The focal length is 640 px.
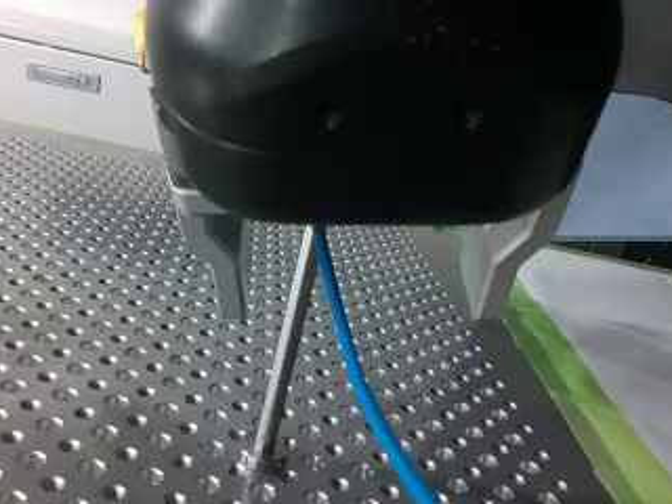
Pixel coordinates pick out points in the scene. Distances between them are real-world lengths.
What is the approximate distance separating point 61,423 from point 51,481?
0.105 feet

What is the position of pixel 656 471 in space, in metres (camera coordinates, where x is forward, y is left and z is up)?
(0.308, -0.153, -0.105)

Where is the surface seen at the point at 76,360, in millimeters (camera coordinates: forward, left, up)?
(275, 113, -47)

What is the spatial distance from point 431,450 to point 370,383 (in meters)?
0.05

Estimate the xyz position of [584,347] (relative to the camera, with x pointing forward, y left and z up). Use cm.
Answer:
(44.0, -16.9, -6.5)

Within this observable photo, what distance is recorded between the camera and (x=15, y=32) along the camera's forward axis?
1014mm

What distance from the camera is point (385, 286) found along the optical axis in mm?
448

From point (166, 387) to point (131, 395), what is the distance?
0.02 metres

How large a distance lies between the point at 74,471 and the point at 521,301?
14.19 inches

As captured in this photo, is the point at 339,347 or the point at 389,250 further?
the point at 389,250

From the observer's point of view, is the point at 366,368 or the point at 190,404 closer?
the point at 190,404

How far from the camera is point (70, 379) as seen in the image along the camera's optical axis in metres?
0.26

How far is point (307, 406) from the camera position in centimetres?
28.8

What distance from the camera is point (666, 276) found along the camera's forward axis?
0.71 metres

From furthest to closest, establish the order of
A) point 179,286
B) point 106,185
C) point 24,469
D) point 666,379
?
point 106,185
point 666,379
point 179,286
point 24,469

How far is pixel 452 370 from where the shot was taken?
0.35 m

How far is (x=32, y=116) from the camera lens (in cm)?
104.3

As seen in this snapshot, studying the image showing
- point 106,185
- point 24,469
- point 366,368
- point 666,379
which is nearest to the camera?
point 24,469

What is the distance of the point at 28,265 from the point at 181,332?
4.01 inches

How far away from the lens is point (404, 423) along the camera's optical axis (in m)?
0.29

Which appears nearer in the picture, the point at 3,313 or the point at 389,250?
the point at 3,313

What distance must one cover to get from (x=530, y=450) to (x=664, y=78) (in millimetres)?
1019

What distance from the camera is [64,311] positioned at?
311 millimetres
